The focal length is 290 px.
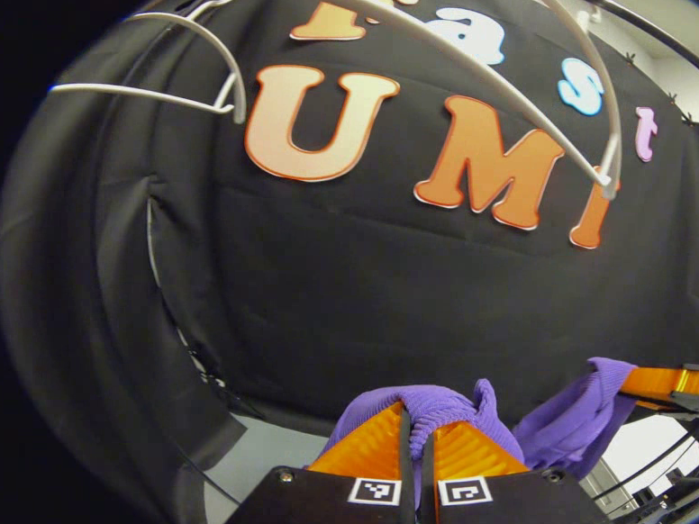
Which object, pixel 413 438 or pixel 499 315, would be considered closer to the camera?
pixel 413 438

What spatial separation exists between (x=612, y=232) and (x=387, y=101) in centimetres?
70.6

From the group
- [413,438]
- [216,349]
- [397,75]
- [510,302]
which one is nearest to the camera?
[413,438]

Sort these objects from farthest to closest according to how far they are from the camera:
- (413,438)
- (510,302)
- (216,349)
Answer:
(216,349) > (510,302) > (413,438)

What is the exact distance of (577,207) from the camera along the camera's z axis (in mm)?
557

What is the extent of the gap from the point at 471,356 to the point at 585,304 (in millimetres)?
395

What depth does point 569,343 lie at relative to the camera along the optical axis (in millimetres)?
678

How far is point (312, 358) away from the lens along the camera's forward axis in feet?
2.569

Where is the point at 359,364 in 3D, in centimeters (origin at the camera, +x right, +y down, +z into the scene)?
(1.8, 32.9, 77.6)

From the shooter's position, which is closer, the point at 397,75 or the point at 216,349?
the point at 397,75

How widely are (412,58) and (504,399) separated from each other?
1195 mm

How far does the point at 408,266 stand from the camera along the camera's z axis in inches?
25.85

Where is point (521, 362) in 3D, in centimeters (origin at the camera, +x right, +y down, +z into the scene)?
(52.0, 36.6, 73.2)

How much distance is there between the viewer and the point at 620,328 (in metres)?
0.609

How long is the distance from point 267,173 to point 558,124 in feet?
2.336

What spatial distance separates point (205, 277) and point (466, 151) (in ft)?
2.409

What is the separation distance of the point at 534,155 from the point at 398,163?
0.329 meters

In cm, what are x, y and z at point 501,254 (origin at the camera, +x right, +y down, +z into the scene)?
(36.6, -2.3, 62.9)

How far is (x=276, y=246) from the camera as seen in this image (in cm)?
67.0

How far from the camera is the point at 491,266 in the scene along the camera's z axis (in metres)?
0.642

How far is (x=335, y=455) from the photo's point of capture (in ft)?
0.272

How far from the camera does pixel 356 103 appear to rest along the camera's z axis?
19.98 inches

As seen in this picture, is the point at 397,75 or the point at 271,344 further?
the point at 271,344
